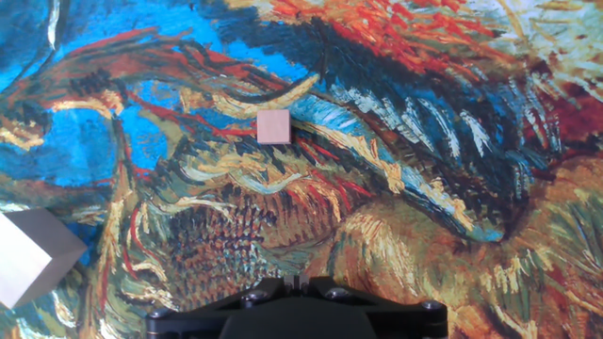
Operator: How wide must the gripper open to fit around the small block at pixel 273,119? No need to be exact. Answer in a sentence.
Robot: The true width of the small block at pixel 273,119 is 3 cm.
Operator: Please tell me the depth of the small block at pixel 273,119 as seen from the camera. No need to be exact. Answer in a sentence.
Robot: The depth at the small block at pixel 273,119 is 39 cm.
